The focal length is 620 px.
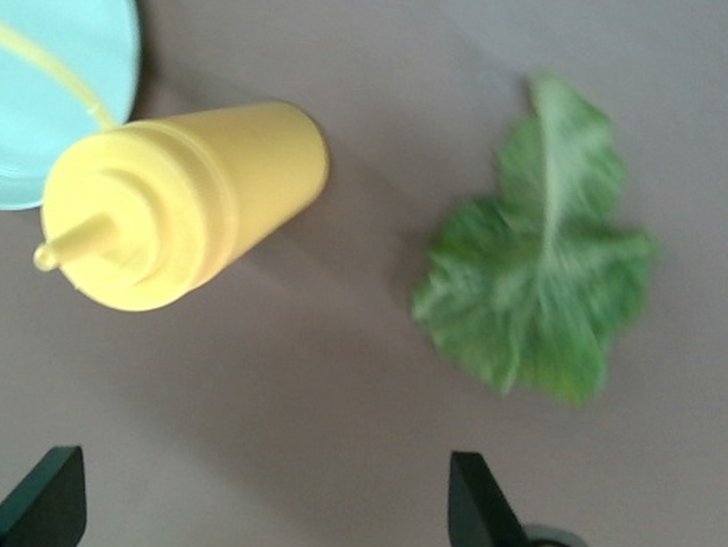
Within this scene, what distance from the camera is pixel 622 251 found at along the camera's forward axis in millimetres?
320

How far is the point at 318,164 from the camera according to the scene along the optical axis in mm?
327

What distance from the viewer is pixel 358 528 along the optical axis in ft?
1.378

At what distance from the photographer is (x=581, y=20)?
0.301 m

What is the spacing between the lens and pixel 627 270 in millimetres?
332

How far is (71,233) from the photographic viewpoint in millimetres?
180

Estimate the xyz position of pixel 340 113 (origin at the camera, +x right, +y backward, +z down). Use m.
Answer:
(-0.013, -0.335, -0.088)

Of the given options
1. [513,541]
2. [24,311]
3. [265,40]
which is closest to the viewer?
[513,541]

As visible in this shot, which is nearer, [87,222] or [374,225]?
[87,222]

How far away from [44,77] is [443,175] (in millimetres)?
244

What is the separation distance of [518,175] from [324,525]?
26.4 centimetres

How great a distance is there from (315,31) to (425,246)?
5.17 inches

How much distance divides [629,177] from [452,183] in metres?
0.088

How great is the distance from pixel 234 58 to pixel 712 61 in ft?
0.784

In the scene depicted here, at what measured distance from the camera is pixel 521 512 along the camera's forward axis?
0.394 meters

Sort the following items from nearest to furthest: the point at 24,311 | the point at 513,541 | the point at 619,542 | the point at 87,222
the point at 513,541 < the point at 87,222 < the point at 619,542 < the point at 24,311

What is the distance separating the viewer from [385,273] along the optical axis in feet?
1.183

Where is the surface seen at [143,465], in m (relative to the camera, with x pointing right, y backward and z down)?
(-0.158, -0.438, 0.137)

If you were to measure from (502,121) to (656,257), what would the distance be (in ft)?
0.347

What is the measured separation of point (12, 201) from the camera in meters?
0.363

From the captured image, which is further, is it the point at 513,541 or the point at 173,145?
the point at 173,145

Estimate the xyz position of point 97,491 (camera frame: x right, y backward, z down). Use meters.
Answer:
(-0.199, -0.454, 0.163)

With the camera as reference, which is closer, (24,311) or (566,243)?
(566,243)
